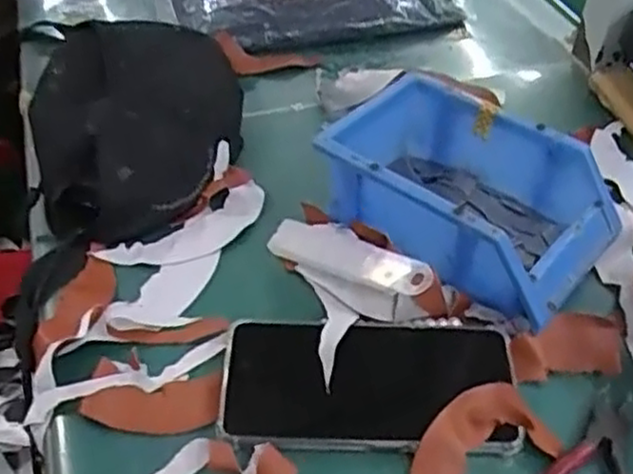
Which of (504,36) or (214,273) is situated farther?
(504,36)

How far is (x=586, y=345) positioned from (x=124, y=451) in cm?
27.6

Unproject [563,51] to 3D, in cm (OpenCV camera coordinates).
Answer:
(24.9, -18.7, 74.4)

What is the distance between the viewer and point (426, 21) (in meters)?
0.774

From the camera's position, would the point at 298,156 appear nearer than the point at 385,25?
Yes

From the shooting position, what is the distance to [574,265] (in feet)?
1.531

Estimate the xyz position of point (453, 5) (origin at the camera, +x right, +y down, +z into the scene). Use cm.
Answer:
(14.7, -24.8, 79.3)

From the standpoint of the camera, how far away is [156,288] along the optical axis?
1.599 feet

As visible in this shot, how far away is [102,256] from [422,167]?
247 mm

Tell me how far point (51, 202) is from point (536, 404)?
1.140ft

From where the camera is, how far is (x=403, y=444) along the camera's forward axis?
0.392 metres

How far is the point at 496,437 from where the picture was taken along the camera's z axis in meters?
0.394

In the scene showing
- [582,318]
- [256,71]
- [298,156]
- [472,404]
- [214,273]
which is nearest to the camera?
[472,404]

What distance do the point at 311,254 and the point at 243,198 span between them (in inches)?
3.21

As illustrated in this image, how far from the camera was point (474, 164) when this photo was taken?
560mm

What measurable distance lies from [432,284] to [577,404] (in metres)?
0.109

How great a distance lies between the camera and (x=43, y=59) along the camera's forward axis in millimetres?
707

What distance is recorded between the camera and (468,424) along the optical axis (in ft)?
1.300

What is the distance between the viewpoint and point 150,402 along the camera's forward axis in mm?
417

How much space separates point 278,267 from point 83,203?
0.472 feet

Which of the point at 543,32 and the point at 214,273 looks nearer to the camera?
the point at 214,273

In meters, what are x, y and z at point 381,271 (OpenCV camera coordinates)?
(0.039, 0.021, 0.449)

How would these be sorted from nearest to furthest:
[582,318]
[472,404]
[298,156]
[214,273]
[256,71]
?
[472,404] → [582,318] → [214,273] → [298,156] → [256,71]
